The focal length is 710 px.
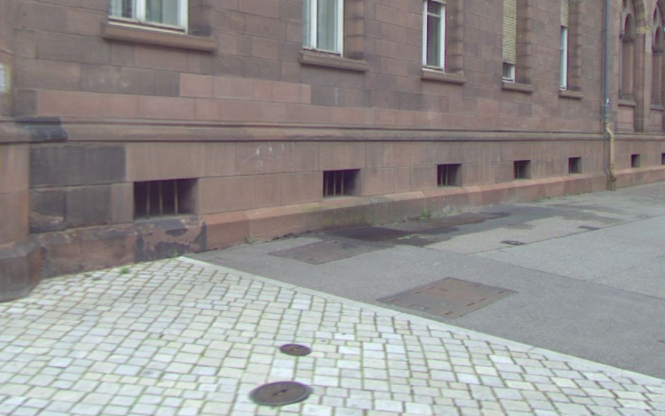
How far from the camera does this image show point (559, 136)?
16.3 m

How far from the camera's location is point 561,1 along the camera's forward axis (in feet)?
53.8

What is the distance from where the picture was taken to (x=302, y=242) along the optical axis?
8210 millimetres

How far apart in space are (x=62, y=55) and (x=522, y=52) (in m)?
11.3

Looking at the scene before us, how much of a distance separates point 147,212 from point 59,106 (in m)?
1.56

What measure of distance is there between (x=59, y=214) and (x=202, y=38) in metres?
2.49

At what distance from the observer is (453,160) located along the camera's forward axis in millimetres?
12373

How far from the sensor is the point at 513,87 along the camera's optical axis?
1448 centimetres

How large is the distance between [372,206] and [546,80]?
292 inches

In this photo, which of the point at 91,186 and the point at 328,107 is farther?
the point at 328,107

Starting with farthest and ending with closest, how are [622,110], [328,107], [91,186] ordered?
[622,110]
[328,107]
[91,186]

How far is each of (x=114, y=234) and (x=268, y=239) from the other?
2.21 meters

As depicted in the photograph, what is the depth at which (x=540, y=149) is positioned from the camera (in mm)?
15515

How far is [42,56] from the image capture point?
5.92 meters

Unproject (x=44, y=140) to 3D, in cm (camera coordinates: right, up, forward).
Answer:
(-248, 54, 588)

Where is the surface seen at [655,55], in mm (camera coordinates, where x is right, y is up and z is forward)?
(10046, 4722, 24215)

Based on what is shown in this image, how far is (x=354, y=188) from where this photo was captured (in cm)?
1015

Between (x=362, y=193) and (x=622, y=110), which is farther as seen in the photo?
(x=622, y=110)

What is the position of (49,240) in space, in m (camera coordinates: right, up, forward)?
(-2.44, -0.29, 5.92)

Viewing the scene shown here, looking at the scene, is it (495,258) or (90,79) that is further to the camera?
(495,258)

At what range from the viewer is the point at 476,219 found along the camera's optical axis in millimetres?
11237

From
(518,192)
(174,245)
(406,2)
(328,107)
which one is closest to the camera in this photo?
(174,245)

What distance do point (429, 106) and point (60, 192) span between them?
711 cm
